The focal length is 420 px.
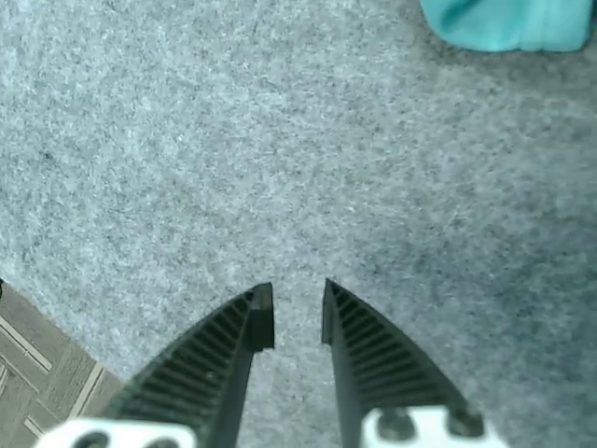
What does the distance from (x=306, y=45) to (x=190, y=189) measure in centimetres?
7.8

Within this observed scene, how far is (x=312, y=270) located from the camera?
0.562ft

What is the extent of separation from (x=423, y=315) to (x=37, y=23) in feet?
0.757

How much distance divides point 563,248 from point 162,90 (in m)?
0.171

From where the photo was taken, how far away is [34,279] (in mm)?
223

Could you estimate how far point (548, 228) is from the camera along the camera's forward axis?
14.2 centimetres

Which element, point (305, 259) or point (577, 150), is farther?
point (305, 259)

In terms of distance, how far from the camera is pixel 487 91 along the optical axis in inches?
5.74

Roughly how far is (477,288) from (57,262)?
0.199 meters

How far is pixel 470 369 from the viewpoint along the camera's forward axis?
0.502 feet

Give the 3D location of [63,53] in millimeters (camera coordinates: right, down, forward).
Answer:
(-114, -84, 208)

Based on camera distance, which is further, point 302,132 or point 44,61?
point 44,61

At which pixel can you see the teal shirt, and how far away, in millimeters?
(504,22), 137 millimeters

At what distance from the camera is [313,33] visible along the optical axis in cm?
16.5

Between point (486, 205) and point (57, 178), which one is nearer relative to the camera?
point (486, 205)

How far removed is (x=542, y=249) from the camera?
143 mm

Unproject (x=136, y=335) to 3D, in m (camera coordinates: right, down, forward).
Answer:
(-0.077, 0.053, 0.204)

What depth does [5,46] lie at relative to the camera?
0.221m
